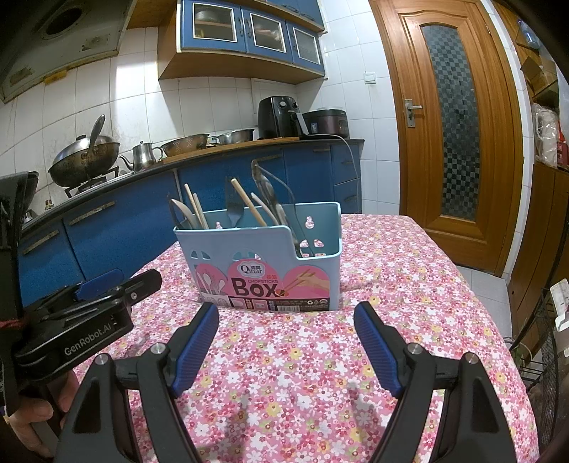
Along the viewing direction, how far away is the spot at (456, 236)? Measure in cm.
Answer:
Approx. 107.6 centimeters.
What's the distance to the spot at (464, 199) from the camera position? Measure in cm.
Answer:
Approx. 98.0 centimeters.
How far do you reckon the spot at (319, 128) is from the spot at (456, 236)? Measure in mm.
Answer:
Approx. 1121 millimeters.
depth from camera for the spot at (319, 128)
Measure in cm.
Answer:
Approx. 122.2 centimeters.
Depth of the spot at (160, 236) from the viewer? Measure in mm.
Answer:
Approx. 586 millimeters.
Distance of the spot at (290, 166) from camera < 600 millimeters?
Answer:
Nope.
